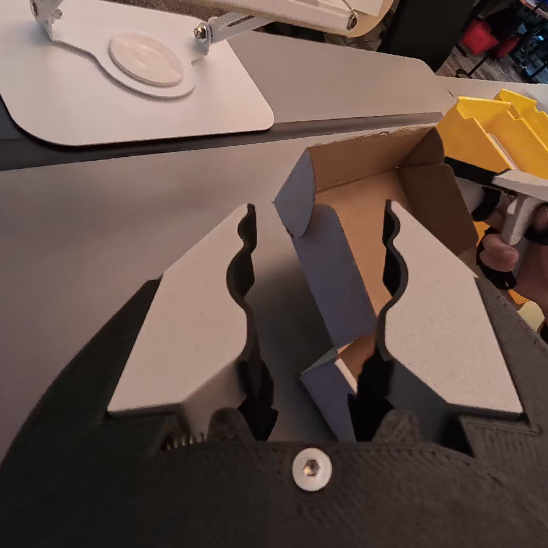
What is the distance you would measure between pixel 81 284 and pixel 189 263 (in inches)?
5.99

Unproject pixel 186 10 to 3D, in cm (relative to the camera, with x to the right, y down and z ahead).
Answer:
(-35.7, -109.9, 134.6)

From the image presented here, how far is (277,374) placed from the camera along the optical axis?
0.25 meters

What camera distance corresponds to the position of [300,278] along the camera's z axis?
11.62 inches

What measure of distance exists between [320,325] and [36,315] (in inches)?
7.27

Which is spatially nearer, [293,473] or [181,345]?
[293,473]

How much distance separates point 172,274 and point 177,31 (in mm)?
366

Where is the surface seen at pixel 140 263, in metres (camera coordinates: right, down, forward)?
(-0.088, -0.009, 0.244)

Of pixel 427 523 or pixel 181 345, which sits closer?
pixel 427 523

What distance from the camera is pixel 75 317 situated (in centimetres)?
21.7

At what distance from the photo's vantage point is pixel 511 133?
0.51m

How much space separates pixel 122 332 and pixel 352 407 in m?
0.18

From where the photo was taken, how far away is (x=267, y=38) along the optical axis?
0.43 meters

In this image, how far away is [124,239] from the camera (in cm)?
24.7

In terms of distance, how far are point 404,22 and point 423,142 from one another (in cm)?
73.0

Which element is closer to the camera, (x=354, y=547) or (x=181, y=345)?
(x=354, y=547)

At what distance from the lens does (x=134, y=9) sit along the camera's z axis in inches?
13.19

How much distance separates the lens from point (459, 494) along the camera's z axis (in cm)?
4.8

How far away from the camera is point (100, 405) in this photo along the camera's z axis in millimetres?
72

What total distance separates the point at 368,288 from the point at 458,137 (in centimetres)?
31.3

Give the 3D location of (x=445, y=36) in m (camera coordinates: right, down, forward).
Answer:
(0.541, -0.750, 0.918)
